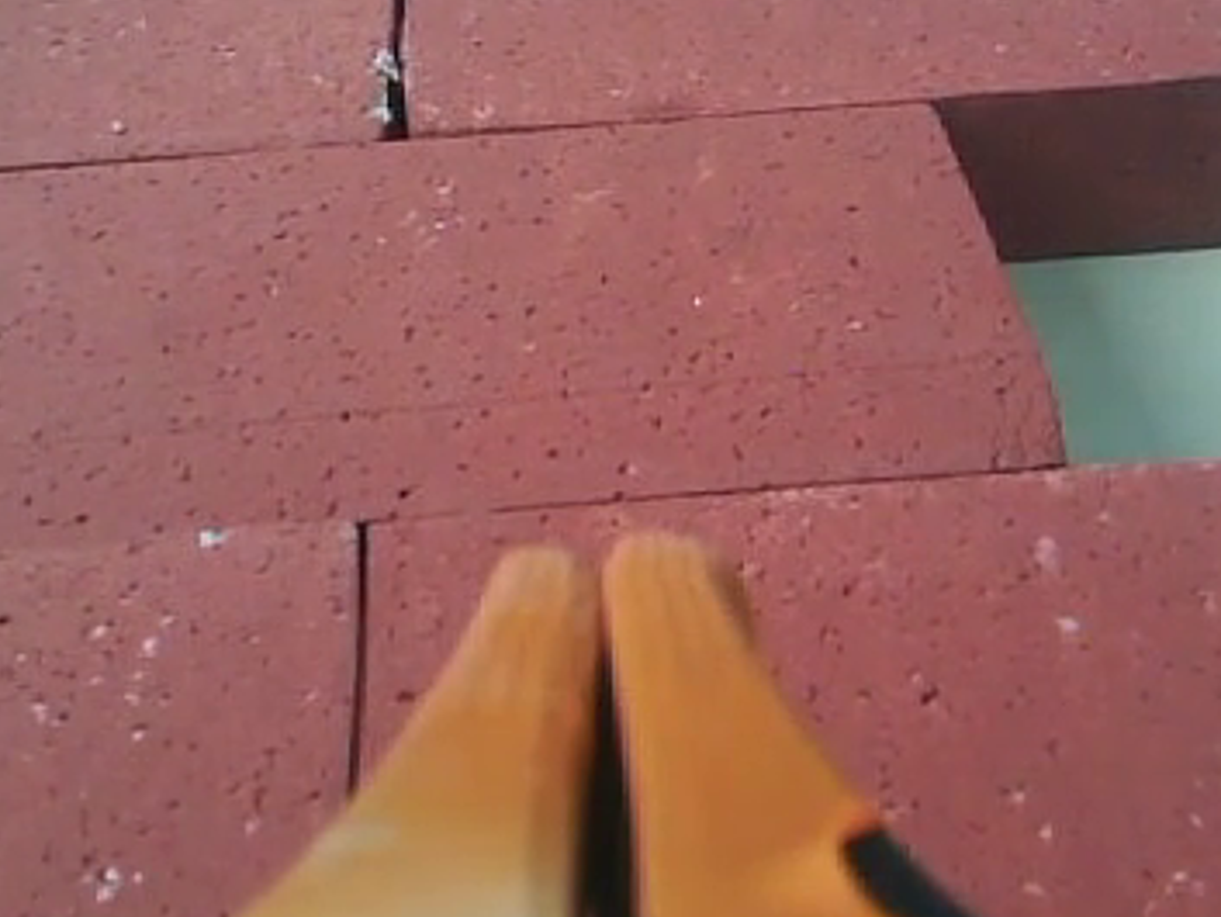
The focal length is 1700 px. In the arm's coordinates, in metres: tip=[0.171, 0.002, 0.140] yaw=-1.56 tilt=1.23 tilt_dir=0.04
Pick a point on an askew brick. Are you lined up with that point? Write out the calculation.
Askew brick: pixel (409, 327)
Where the gripper would land if lowered vertically: below the picture
Offset right in the picture ≈ -0.046 m
Offset up in the picture ≈ 0.171 m
Picture right, in the arm's axes = (cos(yaw), sin(yaw)) = (cos(-1.56), sin(-1.56)) = (0.011, -1.000)
Picture up, in the arm's axes = (-sin(yaw), cos(yaw)) = (1.000, 0.011)
Move = offset right × picture right + offset up × picture up = -0.046 × (0.011, -1.000) + 0.171 × (1.000, 0.011) = (0.170, 0.048) m
New position = tip + move = (0.171, 0.002) + (0.170, 0.048) = (0.341, 0.050) m
Distance to move = √(0.170² + 0.048²) = 0.177 m
Lined up (within 0.02 m)? 0.177 ≥ 0.02, so no
